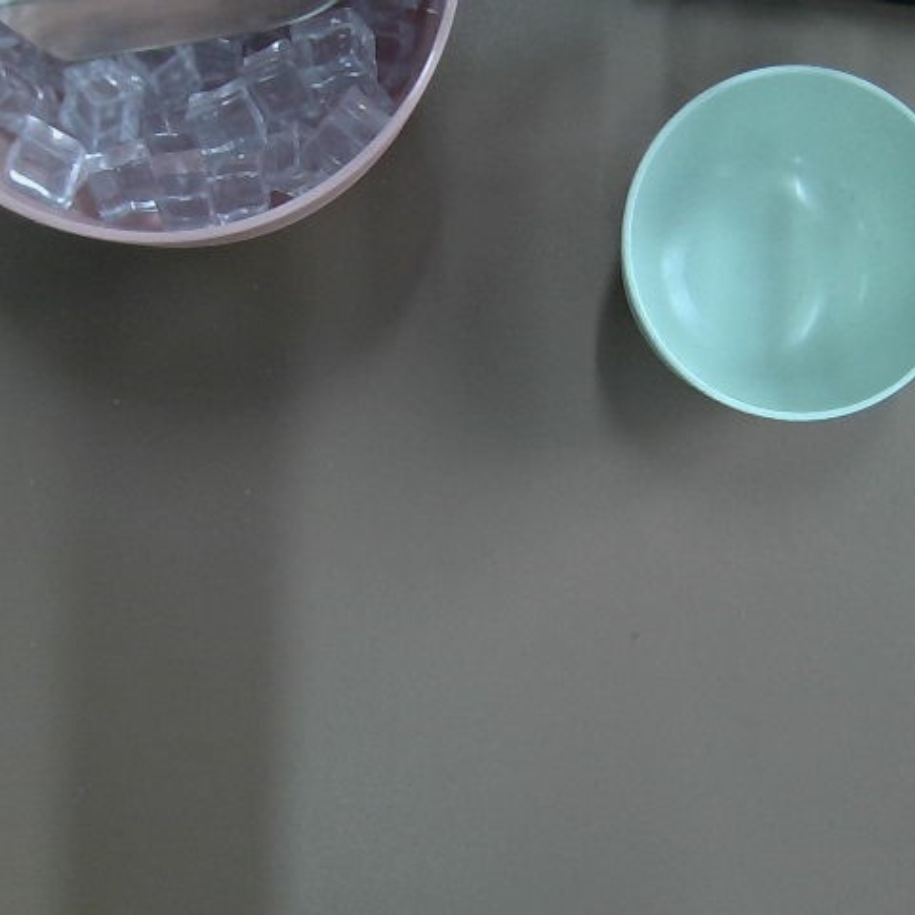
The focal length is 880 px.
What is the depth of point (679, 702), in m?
0.387
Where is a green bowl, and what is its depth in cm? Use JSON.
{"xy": [797, 218], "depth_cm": 38.1}
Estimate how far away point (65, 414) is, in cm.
37.1
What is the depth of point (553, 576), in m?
0.384
